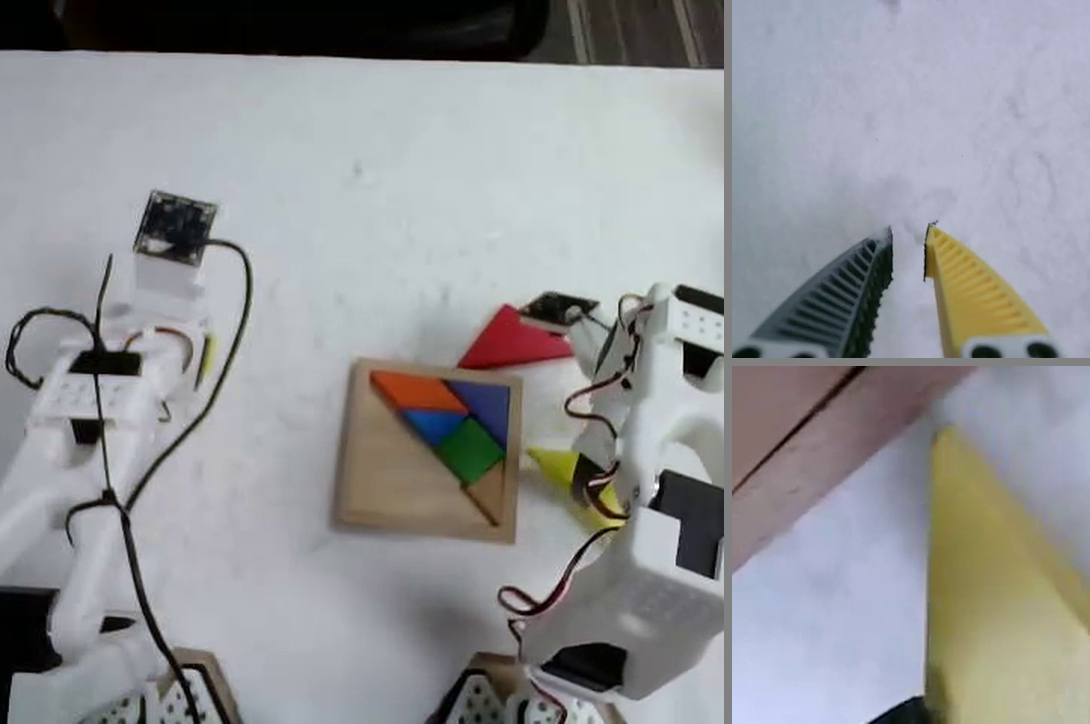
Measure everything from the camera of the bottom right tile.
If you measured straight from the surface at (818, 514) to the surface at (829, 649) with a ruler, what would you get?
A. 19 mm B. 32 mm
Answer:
B.
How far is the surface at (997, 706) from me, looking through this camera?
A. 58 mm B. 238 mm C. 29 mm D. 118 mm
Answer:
D.
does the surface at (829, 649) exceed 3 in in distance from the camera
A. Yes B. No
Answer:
A.
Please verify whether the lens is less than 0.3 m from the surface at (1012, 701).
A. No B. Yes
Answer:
B.
